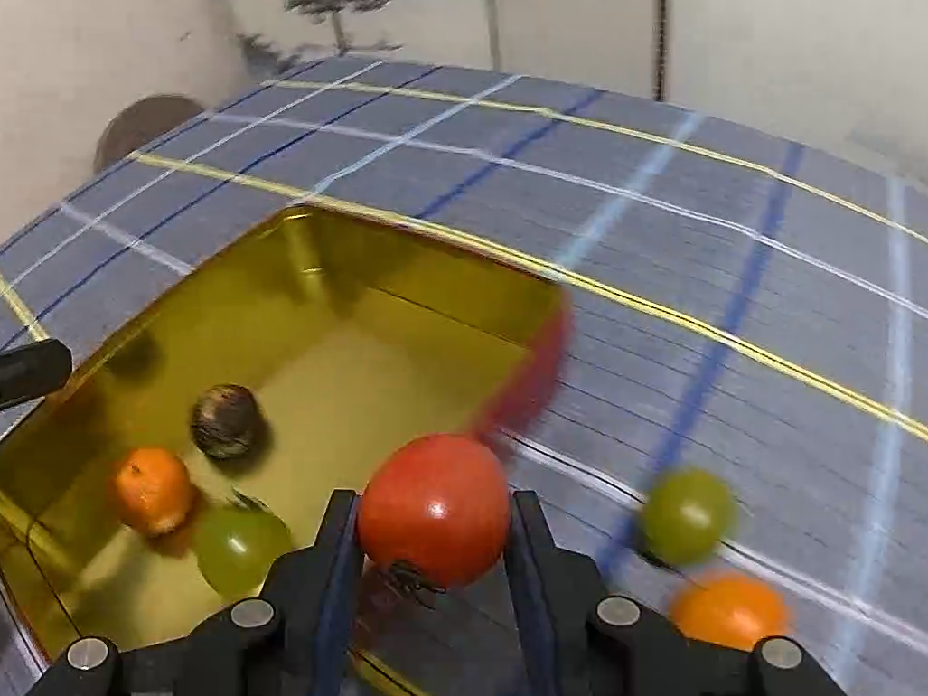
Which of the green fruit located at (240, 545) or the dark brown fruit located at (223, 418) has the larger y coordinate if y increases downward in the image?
The green fruit.
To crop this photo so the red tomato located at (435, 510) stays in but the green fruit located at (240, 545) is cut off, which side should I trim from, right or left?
Left.
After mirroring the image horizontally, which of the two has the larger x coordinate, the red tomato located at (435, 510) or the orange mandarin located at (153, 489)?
The orange mandarin.
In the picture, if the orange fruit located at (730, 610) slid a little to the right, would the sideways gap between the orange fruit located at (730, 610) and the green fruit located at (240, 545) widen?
Yes.
